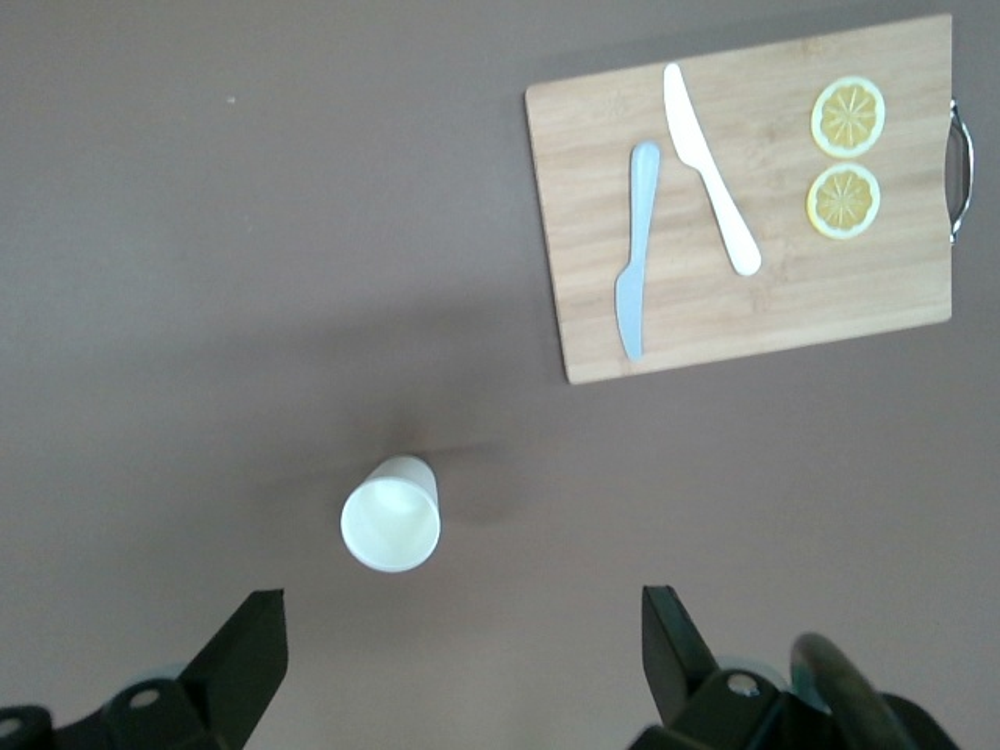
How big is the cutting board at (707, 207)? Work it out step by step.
Physical span ≈ 32.5 cm
Edges: (546, 234), (942, 169)
Apparent span = √((942 - 546)² + (234 - 169)²) = 401 px
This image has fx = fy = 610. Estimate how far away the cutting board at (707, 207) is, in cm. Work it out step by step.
Depth = focal length · physical span / apparent span = 610 · 32.5 / 401 = 49.4 cm
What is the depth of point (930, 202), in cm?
48.9
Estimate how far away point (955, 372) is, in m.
0.53
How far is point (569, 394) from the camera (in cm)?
52.7
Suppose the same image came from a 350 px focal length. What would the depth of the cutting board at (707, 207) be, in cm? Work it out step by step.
Depth = focal length · physical span / apparent span = 350 · 32.5 / 401 = 28.4 cm
